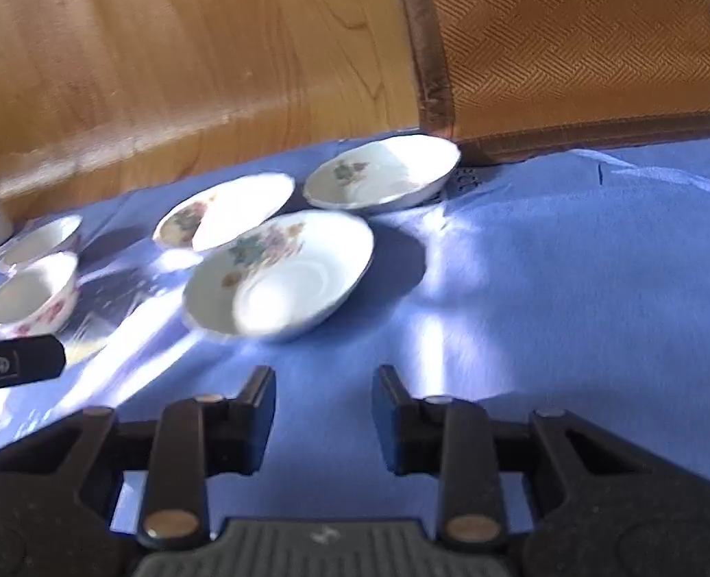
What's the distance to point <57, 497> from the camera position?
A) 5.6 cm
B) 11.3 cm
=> A
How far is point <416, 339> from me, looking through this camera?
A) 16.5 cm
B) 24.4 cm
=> B
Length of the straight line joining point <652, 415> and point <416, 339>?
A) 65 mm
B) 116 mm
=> B
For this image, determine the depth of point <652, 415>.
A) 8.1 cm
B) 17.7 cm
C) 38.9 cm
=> B
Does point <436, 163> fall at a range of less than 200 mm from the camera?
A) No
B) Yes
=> A
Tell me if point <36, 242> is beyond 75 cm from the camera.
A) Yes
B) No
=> B
